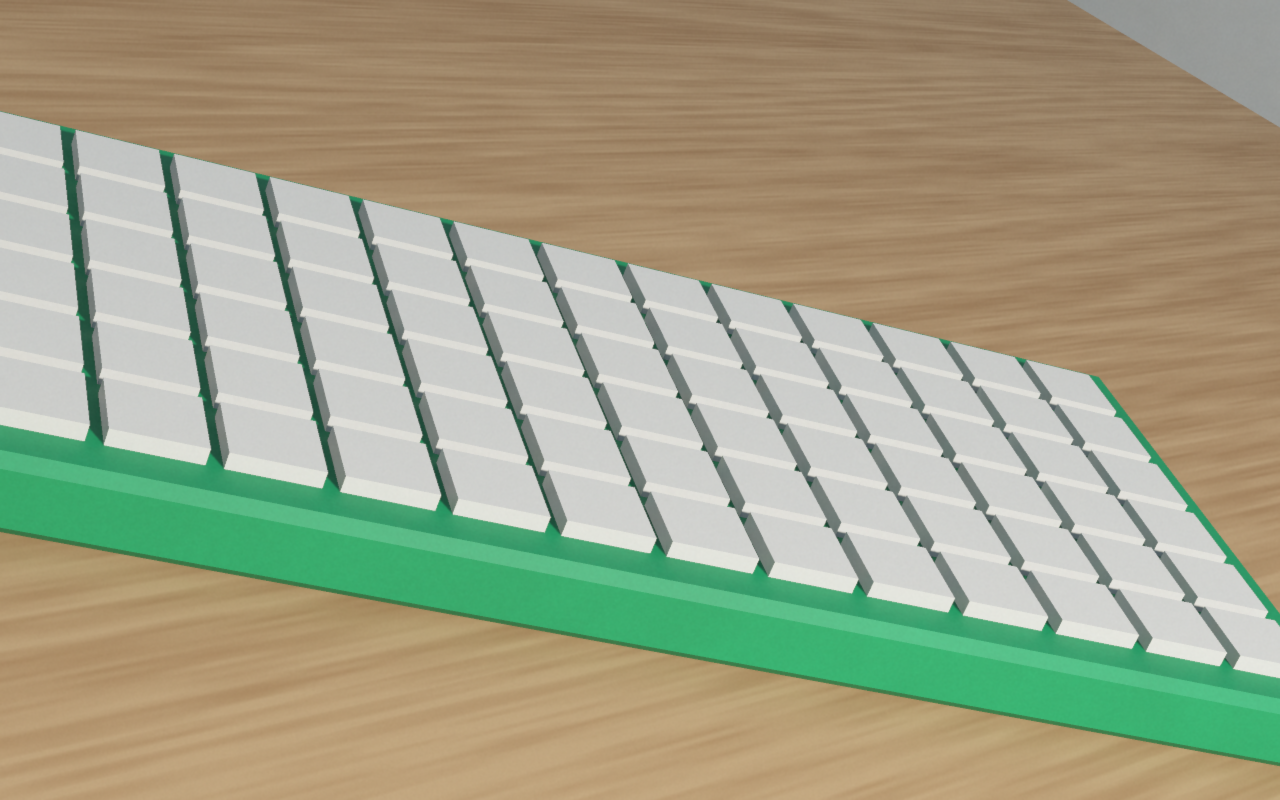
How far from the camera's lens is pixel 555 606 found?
422 millimetres

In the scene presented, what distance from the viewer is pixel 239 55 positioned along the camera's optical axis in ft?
1.983

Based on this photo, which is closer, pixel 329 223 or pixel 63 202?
pixel 63 202

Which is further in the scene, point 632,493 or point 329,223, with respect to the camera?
point 329,223

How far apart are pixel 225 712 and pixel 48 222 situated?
11.7 cm

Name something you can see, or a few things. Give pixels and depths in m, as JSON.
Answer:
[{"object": "keyboard", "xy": [596, 452], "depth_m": 0.451}]

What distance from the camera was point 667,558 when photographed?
0.433m

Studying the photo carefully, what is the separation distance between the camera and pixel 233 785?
36.0 cm

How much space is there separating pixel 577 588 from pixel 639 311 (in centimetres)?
11.1

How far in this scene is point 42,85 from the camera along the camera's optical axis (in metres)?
0.548

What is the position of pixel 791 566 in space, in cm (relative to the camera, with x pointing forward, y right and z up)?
(44.1, 2.6, -2.8)

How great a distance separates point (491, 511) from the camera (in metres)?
0.421

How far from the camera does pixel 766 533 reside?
1.469 feet

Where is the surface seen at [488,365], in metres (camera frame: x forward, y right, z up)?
(0.466, -0.027, 0.006)

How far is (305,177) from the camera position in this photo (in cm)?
55.6

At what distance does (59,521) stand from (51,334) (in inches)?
1.51
